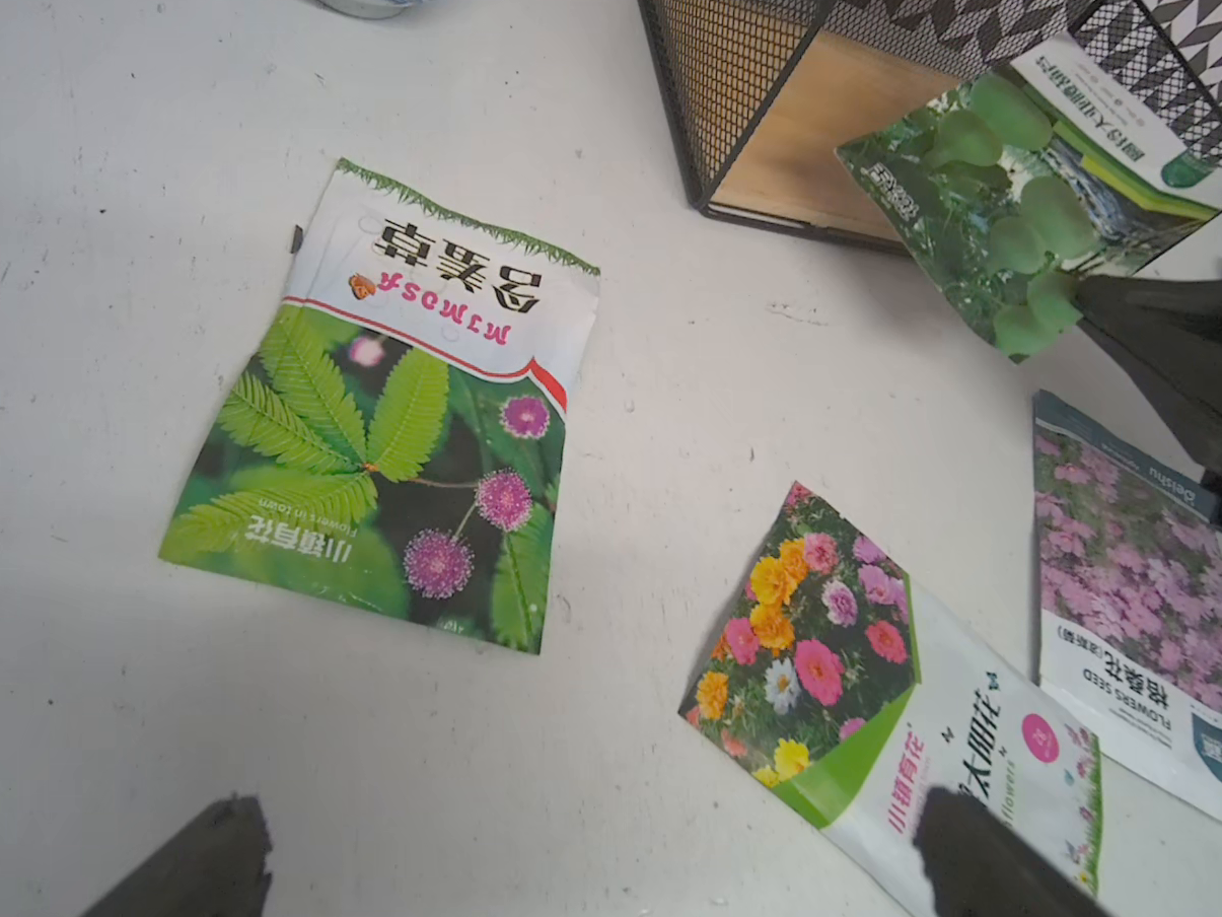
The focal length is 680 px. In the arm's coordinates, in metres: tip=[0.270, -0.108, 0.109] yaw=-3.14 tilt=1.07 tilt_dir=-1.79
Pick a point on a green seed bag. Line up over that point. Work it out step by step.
Green seed bag: at (1006, 226)
Going straight down, the gripper lands at: (403, 823)
Offset right in the picture ≈ 0.223 m
Offset up in the picture ≈ 0.211 m
Picture right, in the arm's axes = (cos(yaw), sin(yaw)) = (cos(-3.14), sin(-3.14)) = (-1.000, -0.002)
Picture up, in the arm's axes = (-sin(yaw), cos(yaw)) = (0.002, -1.000)
Move = offset right × picture right + offset up × picture up = 0.223 × (-1.000, -0.002) + 0.211 × (0.002, -1.000) = (-0.223, -0.211) m
Target = tip + move = (0.270, -0.108) + (-0.223, -0.211) = (0.047, -0.319) m
Distance to move = √((-0.223)² + (-0.211)²) = 0.307 m
Lined up already (within 0.02 m)? 0.307 ≥ 0.02, so no
